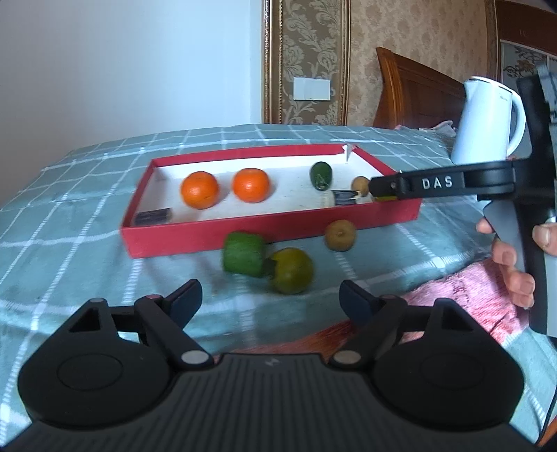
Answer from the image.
Looking at this photo, is the kettle @ (484, 122) or the spot at (254, 303) farther from where the picture was taken?
Answer: kettle @ (484, 122)
The brown kiwi @ (340, 235) is how far from the camera (cm)? Leave out the unit.
Answer: 21.4
Which is farther out, the spot at (242, 268) or the spot at (141, 99)?
Answer: spot at (141, 99)
Tell me whether the green fruit @ (243, 255) is closer to the camera than the spot at (428, 319).
Answer: No
What depth would a depth sensor at the camera report for the spot at (332, 16) (cm)? Leave out the unit.
Answer: 76.9
How far does the camera sit from the spot at (378, 86) (cm)? Leave out the unit.
Answer: 109.0
If I'm looking through this camera, how far away is the spot at (259, 261) (cm)? Leave out the unit.
Answer: 18.4
